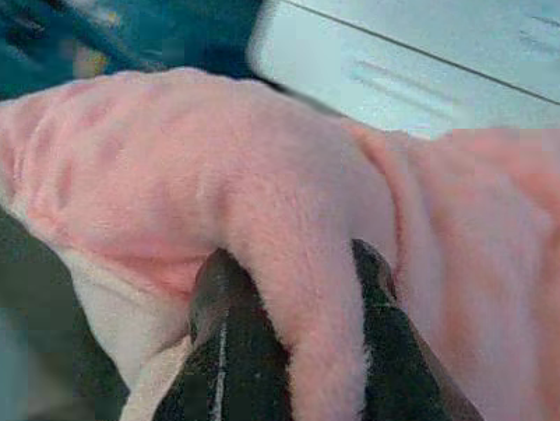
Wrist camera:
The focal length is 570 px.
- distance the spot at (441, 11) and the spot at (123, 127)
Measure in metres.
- 0.512 metres.
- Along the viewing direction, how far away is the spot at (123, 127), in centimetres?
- 12.0 centimetres.
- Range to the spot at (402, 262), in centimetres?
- 10.5 centimetres.
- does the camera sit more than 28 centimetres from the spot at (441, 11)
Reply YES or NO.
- YES.
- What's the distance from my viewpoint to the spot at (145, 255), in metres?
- 0.106 metres.
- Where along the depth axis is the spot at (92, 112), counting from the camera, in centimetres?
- 13.2 centimetres.
